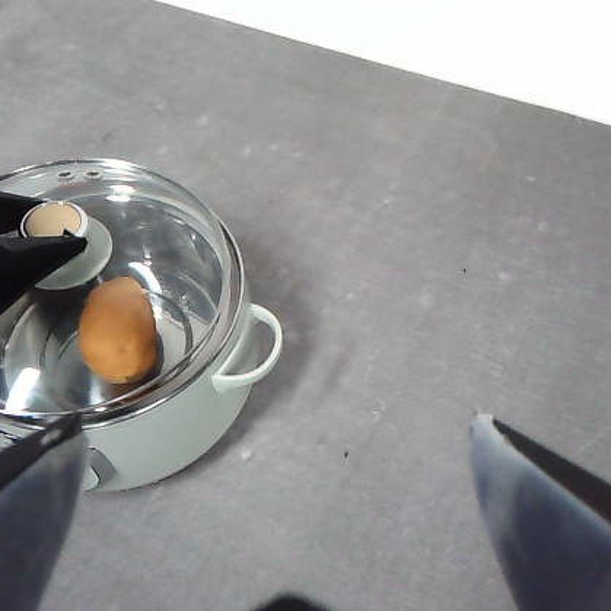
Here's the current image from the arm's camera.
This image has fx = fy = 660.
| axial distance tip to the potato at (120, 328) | 14.2 in |
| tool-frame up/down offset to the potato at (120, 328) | Down 5.4 in |
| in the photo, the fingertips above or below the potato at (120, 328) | Below |
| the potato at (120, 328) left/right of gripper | Left |
